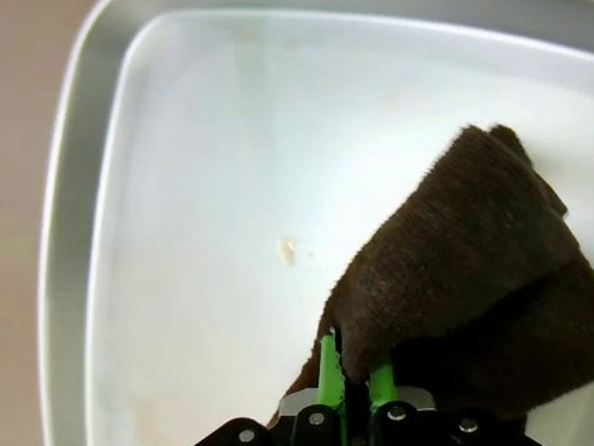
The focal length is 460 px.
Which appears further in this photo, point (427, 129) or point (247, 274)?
point (247, 274)

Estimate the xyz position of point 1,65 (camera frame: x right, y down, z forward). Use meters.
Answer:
(-0.227, -0.119, 0.289)

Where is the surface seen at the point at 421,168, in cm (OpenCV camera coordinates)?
(4.6, -2.0, 16.8)

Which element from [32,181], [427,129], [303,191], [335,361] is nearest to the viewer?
[335,361]

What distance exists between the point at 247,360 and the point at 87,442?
0.145 meters

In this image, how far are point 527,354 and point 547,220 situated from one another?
0.042 metres

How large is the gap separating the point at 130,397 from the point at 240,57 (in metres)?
0.187

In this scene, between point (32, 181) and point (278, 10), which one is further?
point (32, 181)

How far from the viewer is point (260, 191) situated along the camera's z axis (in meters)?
0.196

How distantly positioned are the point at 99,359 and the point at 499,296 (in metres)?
0.219

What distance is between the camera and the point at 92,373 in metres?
0.245

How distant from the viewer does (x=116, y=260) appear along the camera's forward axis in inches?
9.16

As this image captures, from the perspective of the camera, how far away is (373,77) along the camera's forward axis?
0.569 ft

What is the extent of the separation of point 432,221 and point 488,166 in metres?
0.022

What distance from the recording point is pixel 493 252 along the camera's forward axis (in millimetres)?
115

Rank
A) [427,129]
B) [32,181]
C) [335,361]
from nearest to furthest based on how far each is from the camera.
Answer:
1. [335,361]
2. [427,129]
3. [32,181]

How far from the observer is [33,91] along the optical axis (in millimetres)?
268

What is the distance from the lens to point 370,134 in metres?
0.175

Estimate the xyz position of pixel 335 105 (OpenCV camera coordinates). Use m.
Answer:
(0.015, -0.047, 0.180)

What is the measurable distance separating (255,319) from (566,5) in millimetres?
177

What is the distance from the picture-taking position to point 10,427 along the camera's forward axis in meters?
0.310

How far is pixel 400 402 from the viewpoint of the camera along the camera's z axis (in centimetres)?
10.0

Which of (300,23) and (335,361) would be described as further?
(300,23)
